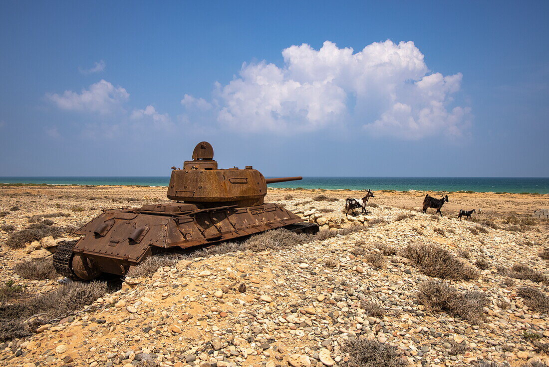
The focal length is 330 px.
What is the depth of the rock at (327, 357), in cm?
507.4
